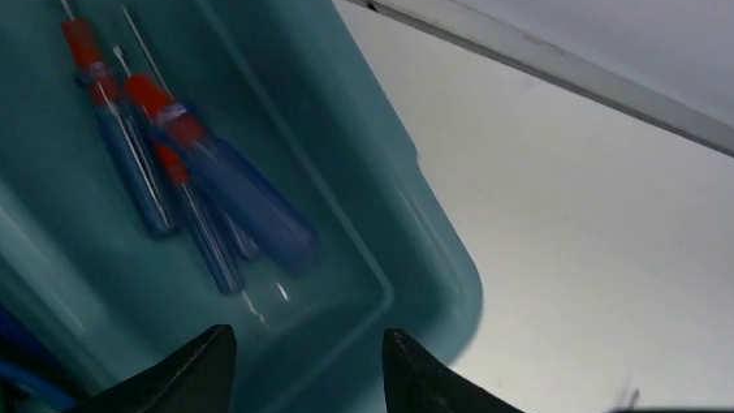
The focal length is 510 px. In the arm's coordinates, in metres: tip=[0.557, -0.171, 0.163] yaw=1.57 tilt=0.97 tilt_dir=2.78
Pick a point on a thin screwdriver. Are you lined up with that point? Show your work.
Thin screwdriver: pixel (246, 246)
Spot straight below the gripper: (210, 313)
Gap right in the picture: about 0.016 m
Gap up in the picture: about 0.033 m
Picture right, in the arm's axes = (cos(yaw), sin(yaw)) = (cos(1.57), sin(1.57)) = (0.001, 1.000)
Picture up, in the arm's axes = (-sin(yaw), cos(yaw)) = (-1.000, 0.001)
Move = gap right * picture right + gap up * picture up = 0.016 * (0.001, 1.000) + 0.033 * (-1.000, 0.001) = (-0.033, 0.016) m
Goal = tip + move = (0.557, -0.171) + (-0.033, 0.016) = (0.524, -0.155) m
Length of the move = sqrt((-0.033)^2 + 0.016^2) = 0.037 m
Lined up (within 0.02 m)? 0.037 >= 0.02, so no
